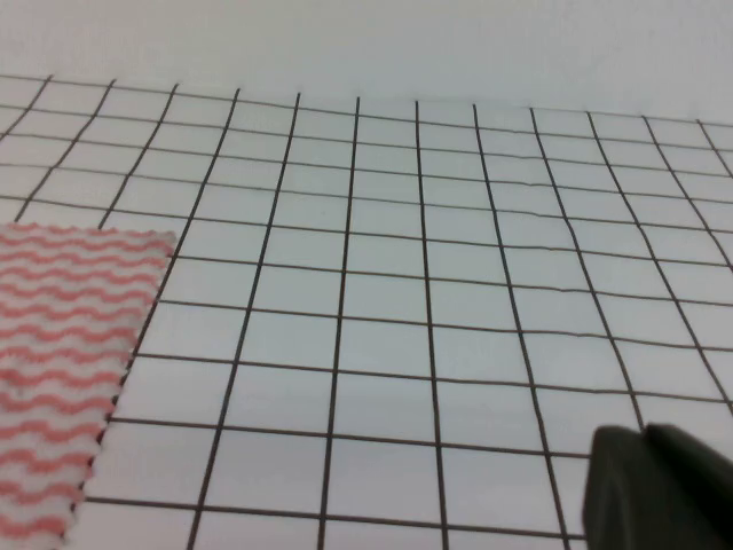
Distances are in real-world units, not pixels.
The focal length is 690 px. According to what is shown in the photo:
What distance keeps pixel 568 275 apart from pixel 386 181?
0.150 meters

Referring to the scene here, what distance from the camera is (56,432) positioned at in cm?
31.9

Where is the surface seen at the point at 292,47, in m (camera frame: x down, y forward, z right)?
(-0.204, 0.588, -0.060)

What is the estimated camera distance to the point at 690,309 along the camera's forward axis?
1.506ft

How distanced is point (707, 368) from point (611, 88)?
12.70 inches

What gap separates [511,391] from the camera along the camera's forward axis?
1.253ft

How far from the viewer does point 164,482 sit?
30.9cm

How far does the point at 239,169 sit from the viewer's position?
1.655ft

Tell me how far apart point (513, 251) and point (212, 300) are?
0.209 m

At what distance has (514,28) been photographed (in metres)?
0.597

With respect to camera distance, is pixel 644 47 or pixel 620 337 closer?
pixel 620 337

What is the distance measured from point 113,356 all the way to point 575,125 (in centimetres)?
46.3

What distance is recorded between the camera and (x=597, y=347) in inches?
16.47

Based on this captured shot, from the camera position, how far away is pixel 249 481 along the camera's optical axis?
0.316 meters

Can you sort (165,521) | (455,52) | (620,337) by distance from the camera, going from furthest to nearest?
(455,52)
(620,337)
(165,521)

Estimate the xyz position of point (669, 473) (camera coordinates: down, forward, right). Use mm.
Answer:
(26, 98, 43)

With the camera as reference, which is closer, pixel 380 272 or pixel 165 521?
pixel 165 521
